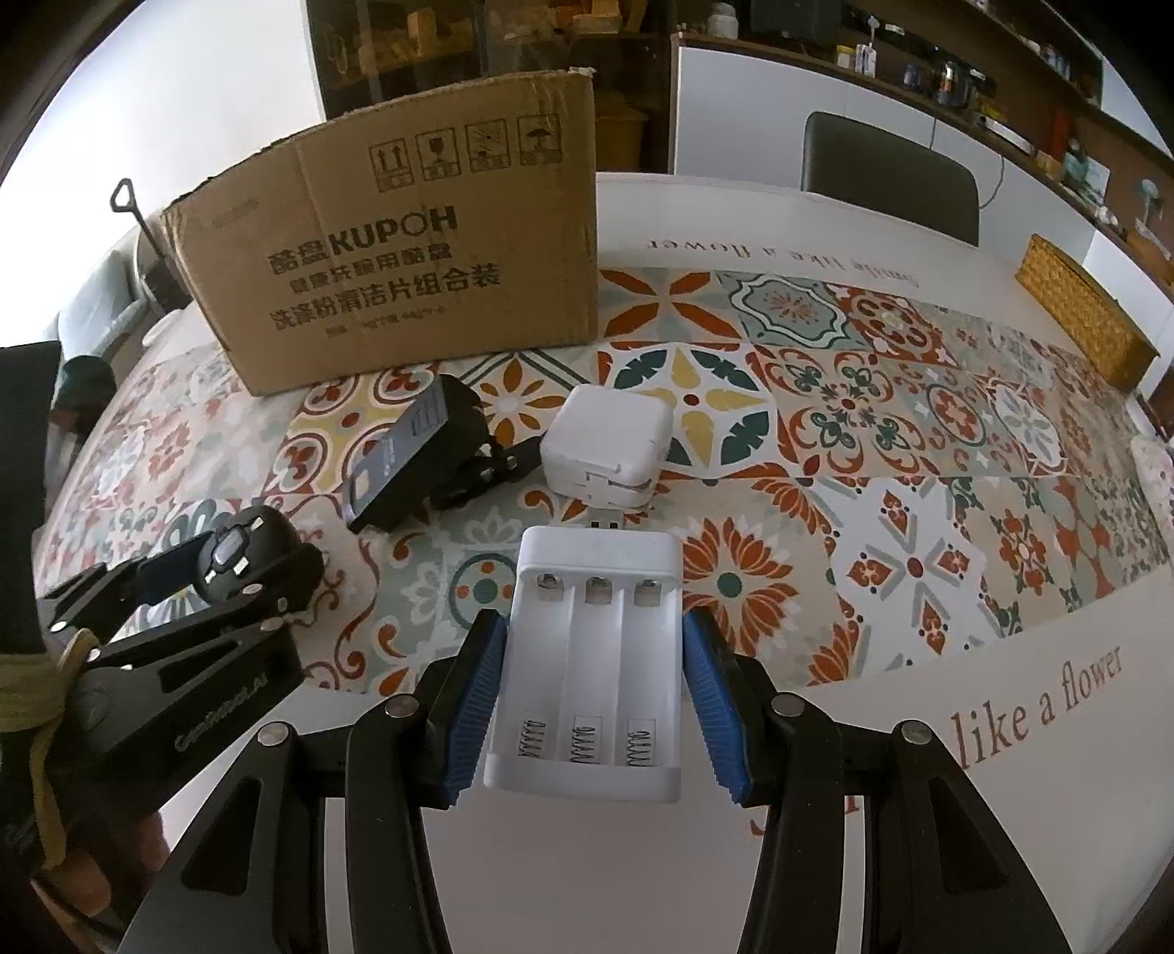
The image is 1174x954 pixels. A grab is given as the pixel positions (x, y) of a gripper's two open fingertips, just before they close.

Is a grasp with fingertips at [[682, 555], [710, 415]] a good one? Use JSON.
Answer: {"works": false, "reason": "misses"}

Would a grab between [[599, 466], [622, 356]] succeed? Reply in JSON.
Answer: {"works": false, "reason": "finger_hits_object"}

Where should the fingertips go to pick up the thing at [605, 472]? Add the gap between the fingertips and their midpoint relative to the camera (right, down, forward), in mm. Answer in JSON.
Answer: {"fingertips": [[536, 441], [688, 484]], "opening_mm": 67, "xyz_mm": [6, -18, 187]}

